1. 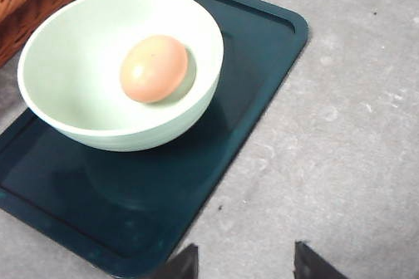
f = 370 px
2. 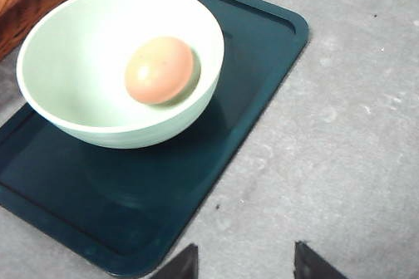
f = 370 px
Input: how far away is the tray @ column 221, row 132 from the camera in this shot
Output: 11.3in
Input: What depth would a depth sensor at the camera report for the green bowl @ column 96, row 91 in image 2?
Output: 11.2in
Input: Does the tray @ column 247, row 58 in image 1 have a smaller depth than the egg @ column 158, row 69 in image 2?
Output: no
